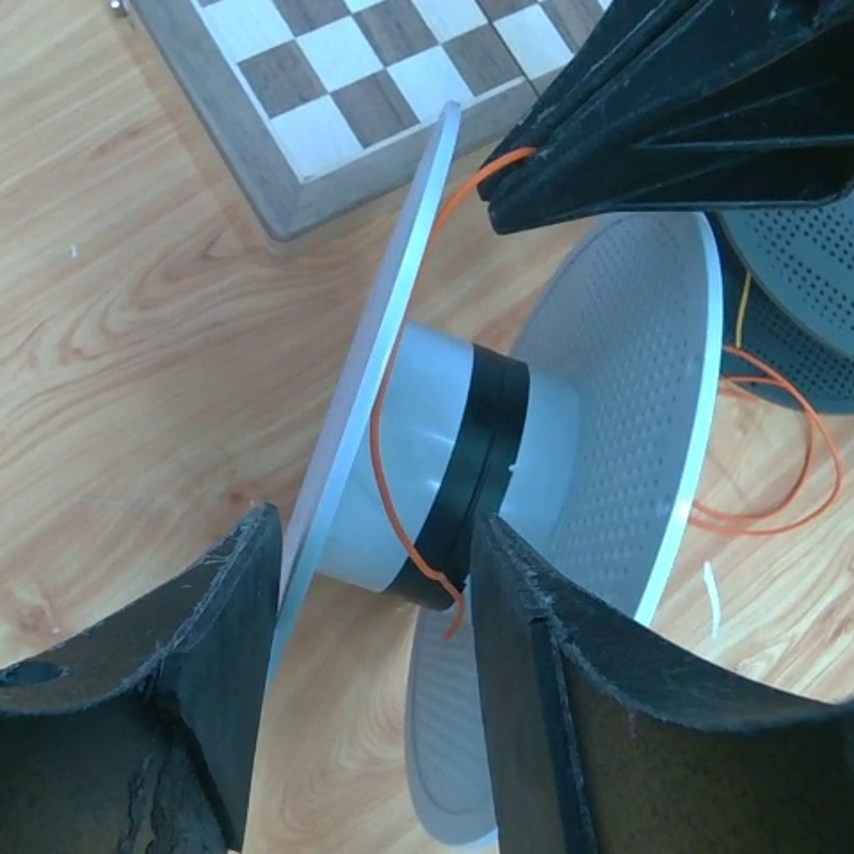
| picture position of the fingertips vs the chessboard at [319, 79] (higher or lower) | lower |
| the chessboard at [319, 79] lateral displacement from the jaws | 2.8 cm to the left |
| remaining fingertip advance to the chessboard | 25.7 cm |
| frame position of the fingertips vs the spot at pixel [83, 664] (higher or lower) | higher |
